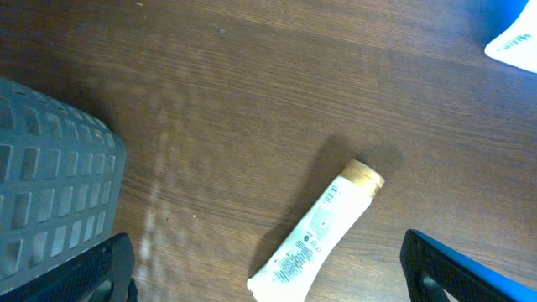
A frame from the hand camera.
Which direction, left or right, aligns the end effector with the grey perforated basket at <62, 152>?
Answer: left
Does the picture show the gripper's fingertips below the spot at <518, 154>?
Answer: yes
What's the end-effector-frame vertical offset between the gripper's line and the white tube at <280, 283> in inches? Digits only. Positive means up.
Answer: -8.0
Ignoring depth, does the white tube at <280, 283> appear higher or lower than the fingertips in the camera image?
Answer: lower
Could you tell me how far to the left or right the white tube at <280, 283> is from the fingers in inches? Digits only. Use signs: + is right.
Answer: 0.6
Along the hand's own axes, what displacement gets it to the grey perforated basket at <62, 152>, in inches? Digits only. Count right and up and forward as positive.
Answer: (-7.1, -1.3, 5.5)
